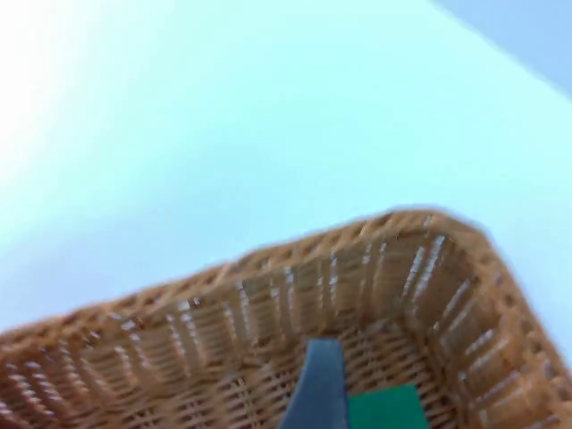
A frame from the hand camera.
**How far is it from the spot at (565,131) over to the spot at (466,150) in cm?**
7.6 cm

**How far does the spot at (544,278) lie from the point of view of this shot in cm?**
33.2 cm

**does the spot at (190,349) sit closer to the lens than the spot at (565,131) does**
Yes

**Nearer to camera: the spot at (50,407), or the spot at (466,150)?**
The spot at (50,407)

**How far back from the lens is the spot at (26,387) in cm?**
24.9 cm

